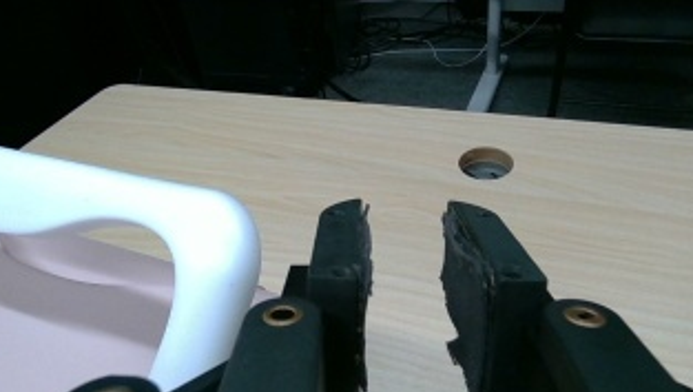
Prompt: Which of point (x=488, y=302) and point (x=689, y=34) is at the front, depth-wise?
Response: Point (x=488, y=302)

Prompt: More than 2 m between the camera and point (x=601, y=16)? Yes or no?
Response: No

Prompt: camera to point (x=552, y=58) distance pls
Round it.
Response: 1.8 m

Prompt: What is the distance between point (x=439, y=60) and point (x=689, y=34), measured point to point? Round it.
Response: 1.0 m

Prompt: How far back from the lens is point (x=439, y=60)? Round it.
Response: 1.9 m

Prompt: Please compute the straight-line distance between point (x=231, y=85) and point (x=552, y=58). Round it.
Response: 1.2 m

